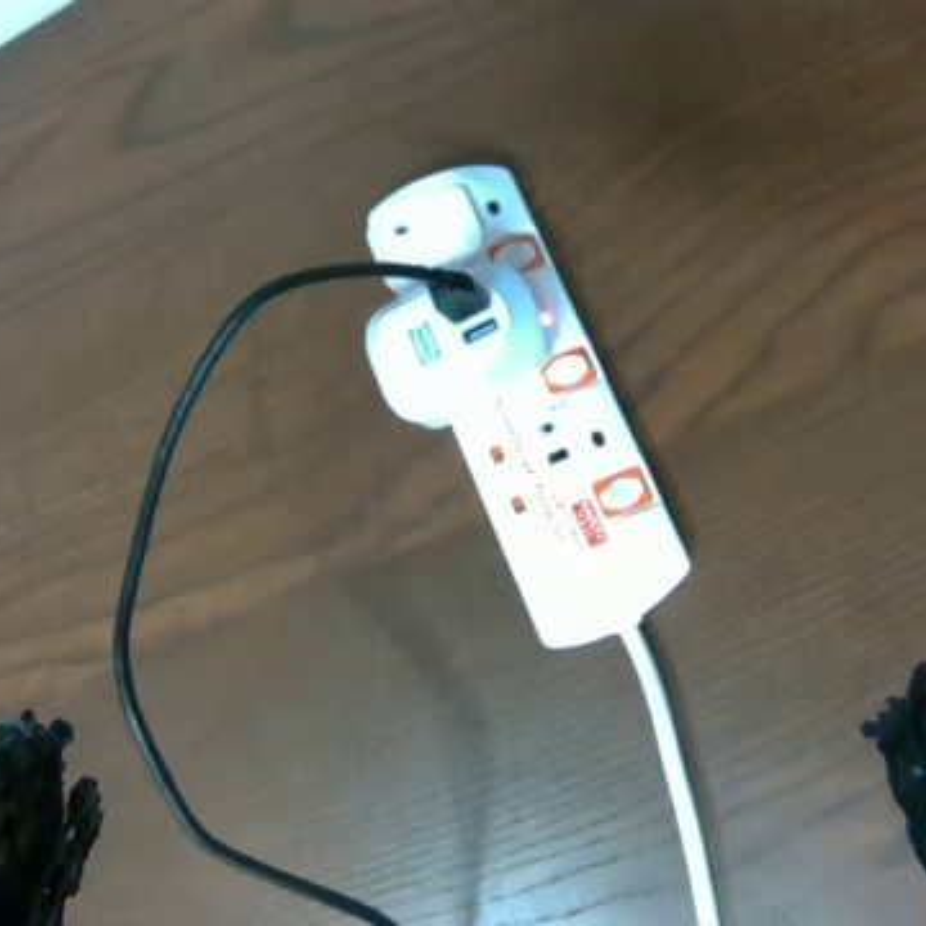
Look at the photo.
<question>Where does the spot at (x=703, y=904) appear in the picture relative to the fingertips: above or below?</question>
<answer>Below.</answer>
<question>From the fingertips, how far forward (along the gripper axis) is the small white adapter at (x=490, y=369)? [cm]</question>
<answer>About 23.5 centimetres.</answer>
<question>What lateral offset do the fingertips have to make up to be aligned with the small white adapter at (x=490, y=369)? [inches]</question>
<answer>0.6 inches to the right.</answer>
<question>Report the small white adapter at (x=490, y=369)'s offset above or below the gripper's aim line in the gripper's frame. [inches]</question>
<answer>1.2 inches down.</answer>
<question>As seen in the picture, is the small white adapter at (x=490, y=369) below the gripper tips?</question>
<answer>No.</answer>
